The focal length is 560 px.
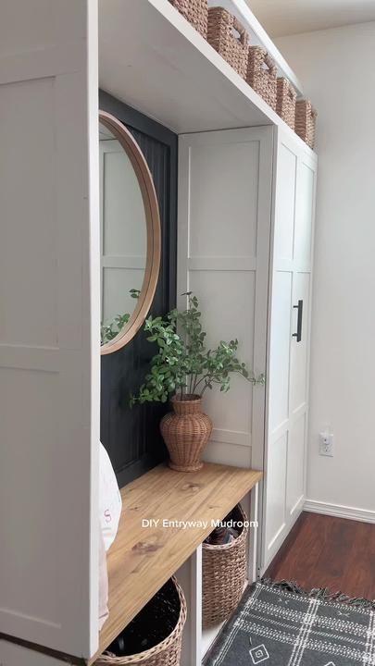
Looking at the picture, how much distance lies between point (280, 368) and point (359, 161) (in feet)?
3.84

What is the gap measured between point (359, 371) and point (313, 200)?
91 centimetres

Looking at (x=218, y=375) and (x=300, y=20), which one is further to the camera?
(x=300, y=20)

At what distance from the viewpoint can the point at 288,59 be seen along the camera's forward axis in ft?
9.49

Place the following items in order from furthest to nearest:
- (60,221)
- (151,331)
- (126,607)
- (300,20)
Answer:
(300,20), (151,331), (126,607), (60,221)

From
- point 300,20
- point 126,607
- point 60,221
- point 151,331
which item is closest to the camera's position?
point 60,221

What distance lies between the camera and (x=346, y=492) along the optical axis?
2.95 m

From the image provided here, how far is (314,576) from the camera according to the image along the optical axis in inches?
93.8

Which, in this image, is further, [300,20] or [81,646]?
[300,20]

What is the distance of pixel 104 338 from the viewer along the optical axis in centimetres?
186

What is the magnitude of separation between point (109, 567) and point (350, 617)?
112 centimetres

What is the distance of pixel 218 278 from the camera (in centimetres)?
232

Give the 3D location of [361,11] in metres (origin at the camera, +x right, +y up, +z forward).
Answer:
(0.80, 1.48, 2.58)

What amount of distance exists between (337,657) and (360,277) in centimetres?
170

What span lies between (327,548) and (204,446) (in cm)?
90

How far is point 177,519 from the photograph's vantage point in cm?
180

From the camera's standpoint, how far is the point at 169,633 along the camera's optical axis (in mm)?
1578

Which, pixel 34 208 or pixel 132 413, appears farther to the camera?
pixel 132 413

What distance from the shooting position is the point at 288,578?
2371 mm

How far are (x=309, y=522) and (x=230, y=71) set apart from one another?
7.16 ft

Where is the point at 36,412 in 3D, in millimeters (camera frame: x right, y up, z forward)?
(-314, -165, 1165)

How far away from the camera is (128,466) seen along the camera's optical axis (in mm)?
2082

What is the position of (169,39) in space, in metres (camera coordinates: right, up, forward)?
(-0.04, 0.75, 1.43)
